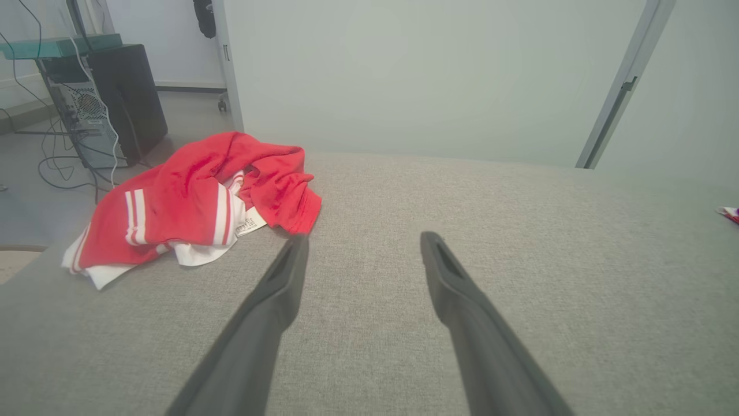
What is the Euclidean distance between the garment at (x=191, y=203) and the computer tower at (x=86, y=109)? [millimetres] No need to be exact.
1244

Check whether the distance from the camera to the garment at (x=191, y=203) is below 600 mm. True or false?
True

How far from the camera would you say the computer tower at (x=86, y=109) is? [millimetres] No need to be exact.
1048

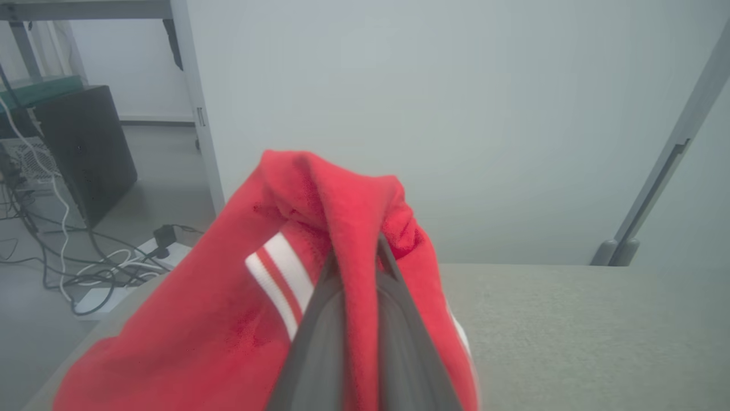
What is the Euclidean distance between the surface at (x=555, y=240) and the surface at (x=393, y=52)? [millimetres] No need to be exact.
570

Check whether the distance from the camera to the surface at (x=412, y=107) is below 400 mm. True or false?
False

How far from the camera would you say the surface at (x=264, y=120) is? [millimetres] No need to be exact.
524

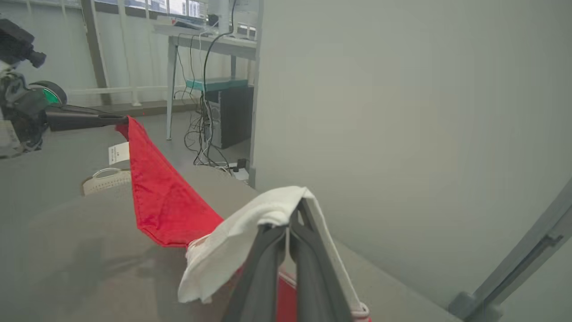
What is the Euclidean distance between the surface at (x=217, y=192) and the surface at (x=431, y=186)? [millimetres] No need to be exact.
574

Check whether the distance from the camera to the surface at (x=515, y=23) is below 300 mm. True or false?
False

How far from the camera would you say the surface at (x=427, y=249) is? [millimetres] No need to be exact.
635

